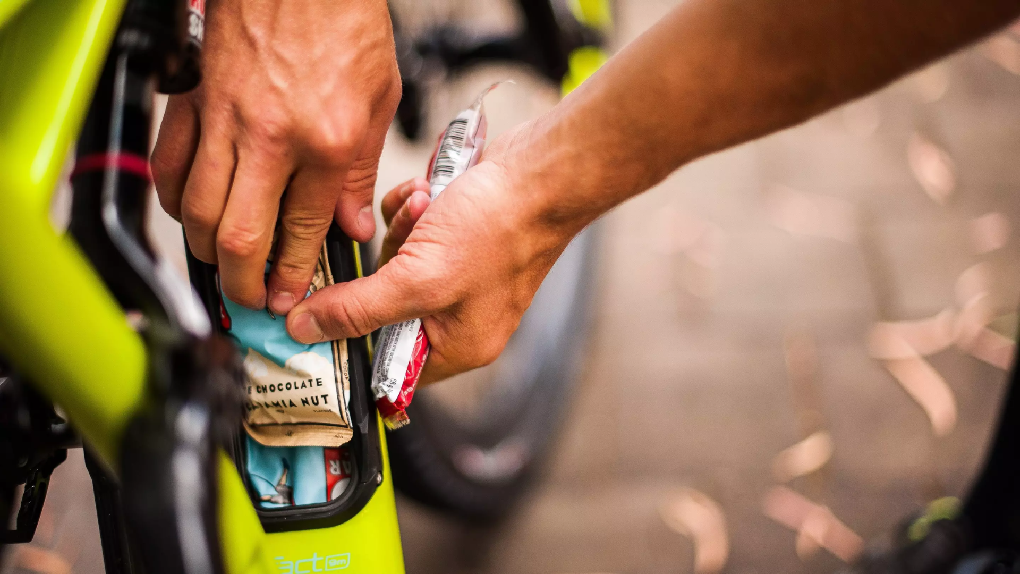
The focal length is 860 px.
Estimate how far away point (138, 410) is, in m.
0.321
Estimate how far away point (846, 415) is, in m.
0.825
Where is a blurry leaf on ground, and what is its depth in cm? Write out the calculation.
Pixel: (811, 524)
Edge pixels: (765, 495), (858, 555)
Apparent size = √((858 − 765)² + (555 − 495)²) = 111 px
Real size ≈ 9.8 cm
Distance = focal length × real size ÷ apparent size = 860 × 9.8 ÷ 111 = 75.9 cm
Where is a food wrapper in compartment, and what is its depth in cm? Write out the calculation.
Pixel: (412, 335)
Edge pixels: (388, 427), (489, 87)
Apparent size = √((489 − 388)² + (427 − 87)²) = 355 px
Real size ≈ 16.9 cm
Distance = focal length × real size ÷ apparent size = 860 × 16.9 ÷ 355 = 40.9 cm
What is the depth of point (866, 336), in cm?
87.8
